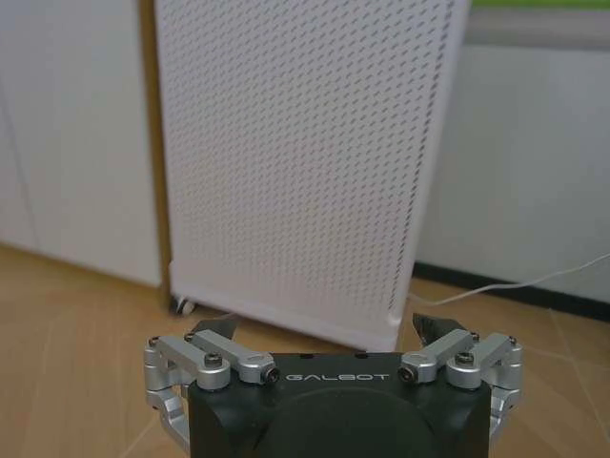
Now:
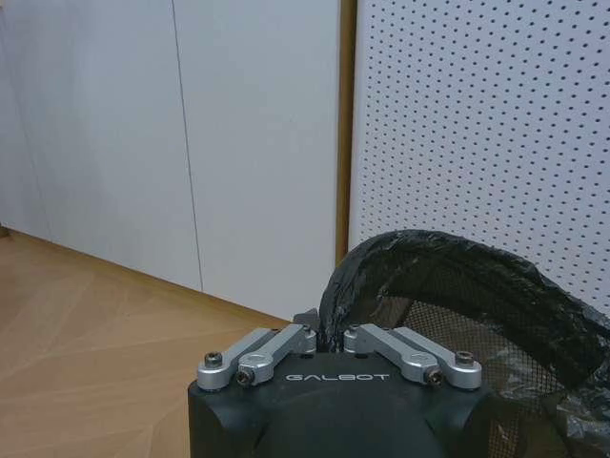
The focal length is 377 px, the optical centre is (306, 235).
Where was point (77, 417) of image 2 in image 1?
out of view
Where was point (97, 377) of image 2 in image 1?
out of view
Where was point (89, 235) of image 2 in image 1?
out of view
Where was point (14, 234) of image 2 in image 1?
out of view
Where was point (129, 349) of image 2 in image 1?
out of view
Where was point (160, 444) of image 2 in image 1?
out of view
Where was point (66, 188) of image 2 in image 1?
out of view
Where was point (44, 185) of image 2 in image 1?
out of view
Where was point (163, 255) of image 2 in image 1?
out of view
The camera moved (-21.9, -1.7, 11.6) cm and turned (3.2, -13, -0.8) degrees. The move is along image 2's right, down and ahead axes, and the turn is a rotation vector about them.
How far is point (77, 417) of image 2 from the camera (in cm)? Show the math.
In image 1: out of view, so can't triangulate
Estimated depth ≈ 70.7 cm
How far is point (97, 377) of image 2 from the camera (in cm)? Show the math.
In image 1: out of view, so can't triangulate
Estimated depth ≈ 81.0 cm
